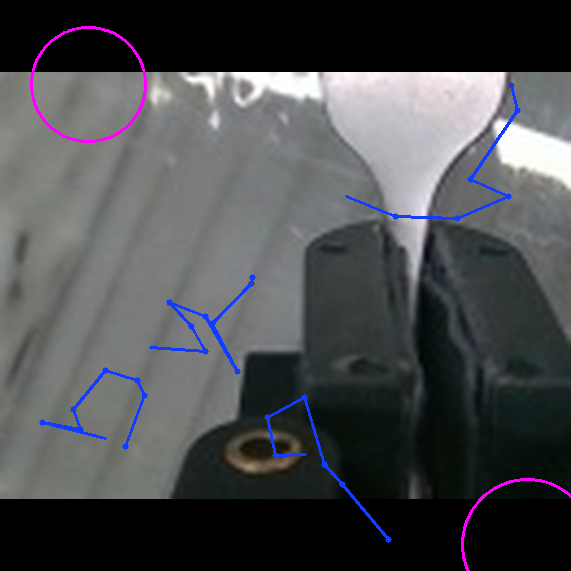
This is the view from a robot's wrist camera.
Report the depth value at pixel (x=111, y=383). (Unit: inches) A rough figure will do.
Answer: 6 inches
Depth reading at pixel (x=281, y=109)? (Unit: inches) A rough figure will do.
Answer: 6 inches
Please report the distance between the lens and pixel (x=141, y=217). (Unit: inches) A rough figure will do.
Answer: 6 inches
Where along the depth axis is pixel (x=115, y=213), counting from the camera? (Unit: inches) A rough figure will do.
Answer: 6 inches
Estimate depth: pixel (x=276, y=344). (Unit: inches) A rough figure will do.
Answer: 6 inches
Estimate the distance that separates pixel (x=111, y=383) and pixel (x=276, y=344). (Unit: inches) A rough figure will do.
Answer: 1 inch
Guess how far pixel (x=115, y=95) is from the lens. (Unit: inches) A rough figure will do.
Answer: 6 inches
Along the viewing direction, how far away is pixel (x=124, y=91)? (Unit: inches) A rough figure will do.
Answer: 6 inches
